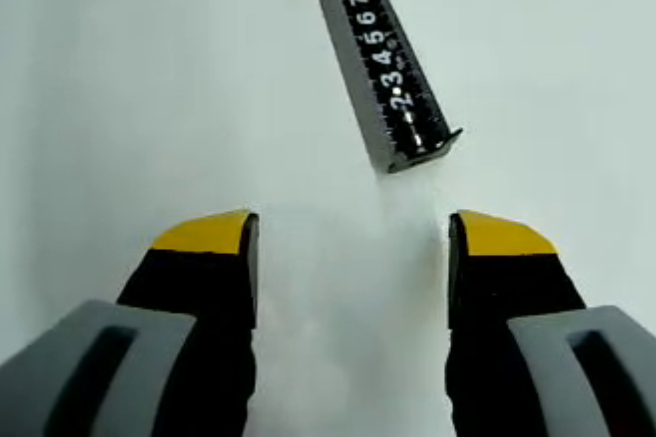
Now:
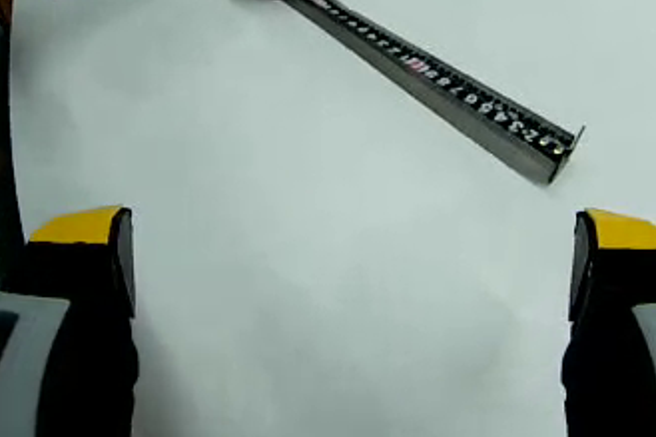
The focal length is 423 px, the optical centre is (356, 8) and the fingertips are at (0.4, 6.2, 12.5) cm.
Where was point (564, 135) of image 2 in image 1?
[440, 126]
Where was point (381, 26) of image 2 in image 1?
out of view
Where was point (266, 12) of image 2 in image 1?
out of view
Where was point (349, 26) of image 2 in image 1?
out of view
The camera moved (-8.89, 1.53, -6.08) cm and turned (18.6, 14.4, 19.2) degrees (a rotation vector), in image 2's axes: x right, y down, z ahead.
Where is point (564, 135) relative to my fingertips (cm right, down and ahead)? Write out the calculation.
Match in image 1: (440, 126)
Lens distortion: too large to triangulate
Depth by eye ≈ 18.8 cm
Right of the camera ≈ 10.5 cm
Down from the camera ≈ 6.4 cm
Offset = (right, down, depth) - fingertips = (10.5, 6.4, 18.8) - (0.4, 6.2, 12.5) = (10.1, 0.2, 6.3) cm
Would the fingertips close on that exact spot? no
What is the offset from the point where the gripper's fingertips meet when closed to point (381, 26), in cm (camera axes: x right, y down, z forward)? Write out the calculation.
Match in image 1: out of view, so can't triangulate
Depth by eye ≈ 28.2 cm
Right of the camera = (x - centre x) × depth / focal length = (381 - 356) × 28.2 / 423 = 1.7 cm
Down from the camera = (y - centre y) × depth / focal length = (26 - 8) × 28.2 / 423 = 1.2 cm
Offset = (right, down, depth) - fingertips = (1.7, 1.2, 28.2) - (0.4, 6.2, 12.5) = (1.3, -5.0, 15.7) cm
Would the fingertips close on that exact spot? no
